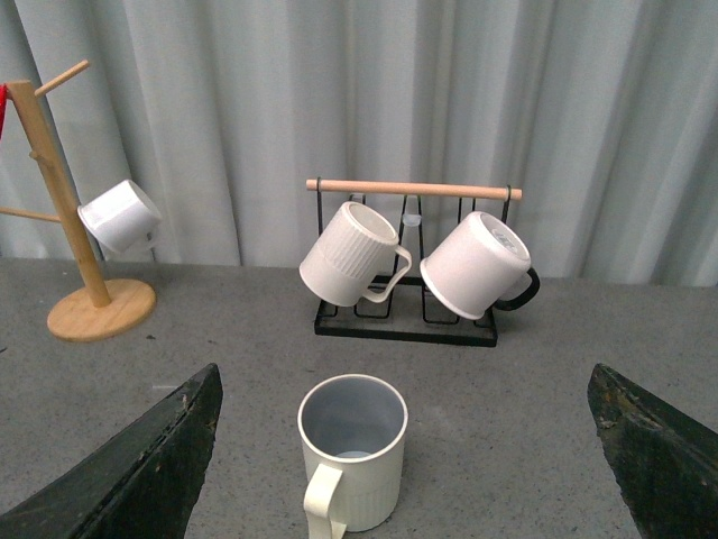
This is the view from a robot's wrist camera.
Query: How far away from the viewer does the spot at pixel x=85, y=252 sit?
A: 0.553 m
B: 2.438 m
C: 1.162 m
Result: A
Query: How far off is the spot at pixel x=688, y=164 from whoever took this picture?
A: 0.923 m
B: 0.230 m
C: 0.365 m
D: 0.581 m
Result: D
Query: If I'm looking through this camera, how far away is the spot at pixel x=287, y=464?
A: 0.404 m
B: 0.255 m
C: 0.641 m
D: 0.161 m
Result: A
Query: Please compute the straight-line distance between the spot at pixel x=126, y=216 and the spot at pixel x=125, y=139.
A: 0.171 m
B: 0.530 m
C: 0.301 m
Result: A
Query: From the camera's point of view, how much farther is the spot at pixel x=47, y=282 than the spot at pixel x=73, y=72?
A: 0.205 m
B: 0.400 m
Result: A
Query: depth from camera for the spot at pixel x=125, y=139
A: 0.632 m
B: 1.136 m
Result: A
Query: Let me check the distance from the spot at pixel x=287, y=464 to the spot at pixel x=47, y=282.
A: 0.742 m
B: 0.512 m
Result: B
